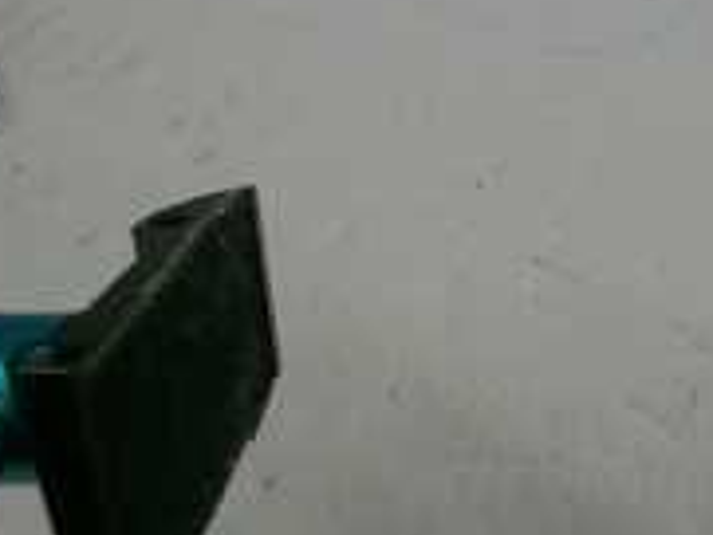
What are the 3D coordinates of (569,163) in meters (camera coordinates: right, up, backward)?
(0.050, 0.025, -0.196)

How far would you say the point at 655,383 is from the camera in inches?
6.20

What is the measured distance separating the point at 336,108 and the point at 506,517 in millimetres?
114

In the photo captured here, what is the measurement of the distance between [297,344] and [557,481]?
0.059 m

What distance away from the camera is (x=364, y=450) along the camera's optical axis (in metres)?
0.159

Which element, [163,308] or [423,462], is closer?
[163,308]

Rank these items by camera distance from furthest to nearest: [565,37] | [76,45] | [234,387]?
1. [76,45]
2. [565,37]
3. [234,387]

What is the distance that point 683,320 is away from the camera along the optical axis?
0.165 m

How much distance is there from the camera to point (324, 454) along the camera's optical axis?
0.525 feet

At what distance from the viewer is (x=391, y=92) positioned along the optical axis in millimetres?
219

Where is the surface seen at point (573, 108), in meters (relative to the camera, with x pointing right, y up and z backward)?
(0.054, 0.040, -0.207)

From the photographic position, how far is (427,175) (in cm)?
20.0

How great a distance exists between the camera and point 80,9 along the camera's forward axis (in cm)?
25.7

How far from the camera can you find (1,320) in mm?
92

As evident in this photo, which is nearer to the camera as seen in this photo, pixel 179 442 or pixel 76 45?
pixel 179 442

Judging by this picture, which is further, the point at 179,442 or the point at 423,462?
the point at 423,462

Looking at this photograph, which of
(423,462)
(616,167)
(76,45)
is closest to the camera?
(423,462)

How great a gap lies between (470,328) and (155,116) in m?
0.101

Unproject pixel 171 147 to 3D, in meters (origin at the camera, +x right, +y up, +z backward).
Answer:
(-0.042, 0.029, -0.216)

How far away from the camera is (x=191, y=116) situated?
0.731 feet

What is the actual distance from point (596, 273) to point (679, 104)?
0.191 ft

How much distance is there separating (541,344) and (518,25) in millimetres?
102
